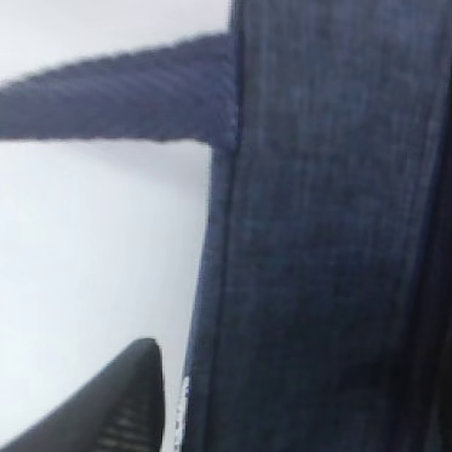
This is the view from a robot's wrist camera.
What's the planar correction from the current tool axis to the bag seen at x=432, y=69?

Right 22 millimeters / up 63 millimeters.

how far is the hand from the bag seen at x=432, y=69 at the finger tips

About 68 millimeters.

